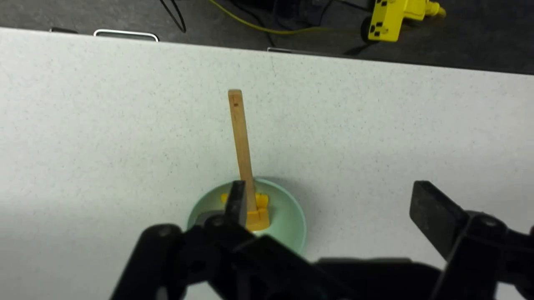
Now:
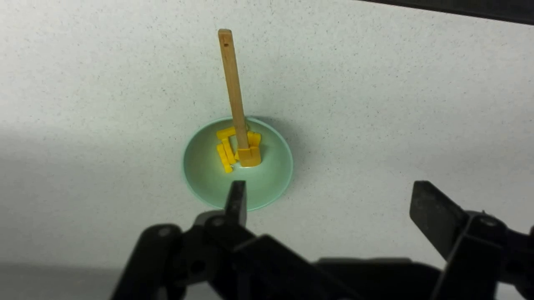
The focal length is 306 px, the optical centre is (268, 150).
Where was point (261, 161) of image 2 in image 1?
[270, 223]
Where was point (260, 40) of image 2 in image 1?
[264, 100]
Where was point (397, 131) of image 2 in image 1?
[409, 185]
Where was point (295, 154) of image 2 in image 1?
[304, 215]
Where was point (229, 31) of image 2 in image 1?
[239, 90]
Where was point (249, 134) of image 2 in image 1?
[257, 195]
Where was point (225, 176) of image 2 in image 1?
hidden
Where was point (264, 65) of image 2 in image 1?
[268, 124]
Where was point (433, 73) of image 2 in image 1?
[439, 124]
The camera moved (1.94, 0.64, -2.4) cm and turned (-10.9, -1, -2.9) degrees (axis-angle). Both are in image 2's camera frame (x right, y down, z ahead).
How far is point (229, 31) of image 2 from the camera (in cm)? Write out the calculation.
Match in image 1: (239, 90)
Lens distortion: small
Without the rotation = (239, 90) rotated by (10.9, 1, 2.9) degrees = (248, 25)
Shift in x = 248 − 229 = 19 px
Pixels from centre = 248 − 268 = -20 px
Depth = (focal length × move right − pixels from centre × move ahead) / shift = (306 × 1.94 − (-20) × (-2.4)) / 19 = (593.64 − 48) / 19 = 545.64 / 19 = 28.7 cm
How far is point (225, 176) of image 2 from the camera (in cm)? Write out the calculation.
Match in image 1: hidden, so can't triangulate
Estimated depth ≈ 54.1 cm
